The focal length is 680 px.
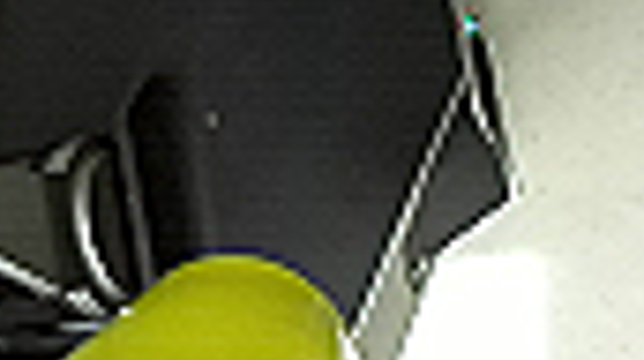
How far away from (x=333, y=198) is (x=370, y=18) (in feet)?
0.40

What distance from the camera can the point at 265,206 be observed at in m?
0.45

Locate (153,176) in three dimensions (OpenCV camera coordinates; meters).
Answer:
(-0.116, -0.003, 0.457)

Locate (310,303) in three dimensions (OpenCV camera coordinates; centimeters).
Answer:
(-0.3, 3.4, 18.6)

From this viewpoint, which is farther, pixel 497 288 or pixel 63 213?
pixel 497 288

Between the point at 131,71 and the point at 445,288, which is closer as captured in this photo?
the point at 131,71

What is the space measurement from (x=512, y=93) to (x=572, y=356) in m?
0.27

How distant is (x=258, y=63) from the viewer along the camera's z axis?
0.47 m

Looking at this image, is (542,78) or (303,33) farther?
(542,78)

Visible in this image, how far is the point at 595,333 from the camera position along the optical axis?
0.69 meters

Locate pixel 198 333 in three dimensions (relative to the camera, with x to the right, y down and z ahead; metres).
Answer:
(-0.026, 0.032, 0.139)

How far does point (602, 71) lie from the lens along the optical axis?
27.18 inches

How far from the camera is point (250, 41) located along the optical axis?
1.543 feet

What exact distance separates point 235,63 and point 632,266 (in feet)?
1.48

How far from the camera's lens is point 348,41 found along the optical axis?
17.84 inches

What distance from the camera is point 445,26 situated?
43.8 cm

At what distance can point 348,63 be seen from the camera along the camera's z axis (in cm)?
45.1

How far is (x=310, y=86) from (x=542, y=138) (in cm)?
33.5

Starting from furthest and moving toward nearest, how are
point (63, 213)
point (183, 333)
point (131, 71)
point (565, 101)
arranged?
1. point (565, 101)
2. point (131, 71)
3. point (63, 213)
4. point (183, 333)

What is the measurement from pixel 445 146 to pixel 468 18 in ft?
0.28

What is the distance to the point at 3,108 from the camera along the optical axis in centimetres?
56.5

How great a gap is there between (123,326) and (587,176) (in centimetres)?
62.3

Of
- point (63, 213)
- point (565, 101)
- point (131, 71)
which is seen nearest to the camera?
point (63, 213)
